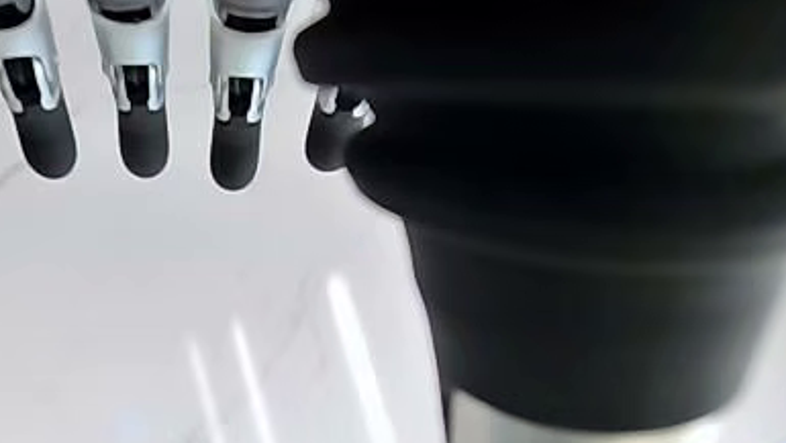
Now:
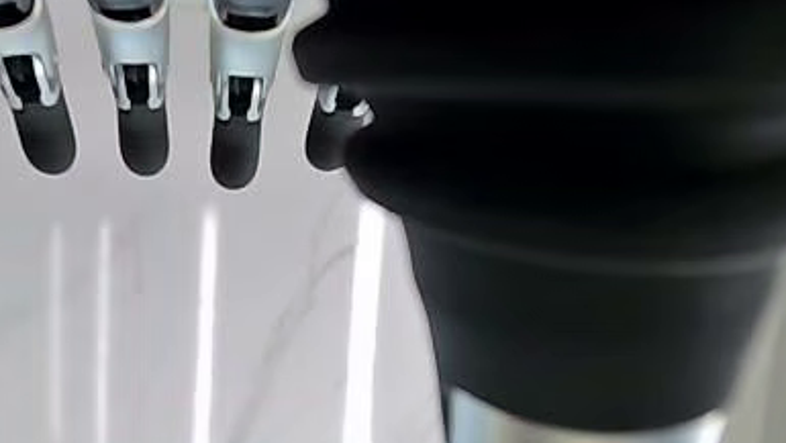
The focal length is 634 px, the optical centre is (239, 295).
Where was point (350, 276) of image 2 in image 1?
hidden
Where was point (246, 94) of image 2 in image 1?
on the gripper
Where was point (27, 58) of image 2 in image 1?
on the gripper
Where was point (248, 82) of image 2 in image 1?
on the gripper
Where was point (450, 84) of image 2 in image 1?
on the gripper
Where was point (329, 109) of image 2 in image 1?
on the gripper
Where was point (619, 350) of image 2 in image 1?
on the gripper
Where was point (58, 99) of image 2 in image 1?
on the gripper
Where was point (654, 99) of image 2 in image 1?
on the gripper
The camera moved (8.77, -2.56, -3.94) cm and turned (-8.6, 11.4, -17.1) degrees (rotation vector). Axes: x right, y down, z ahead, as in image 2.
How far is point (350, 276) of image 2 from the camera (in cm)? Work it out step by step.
Match in image 1: hidden, so can't triangulate
Depth: about 118.8 cm
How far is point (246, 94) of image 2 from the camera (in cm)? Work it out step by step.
Match in image 1: it moves with the camera, so can't triangulate
Depth: about 15.2 cm
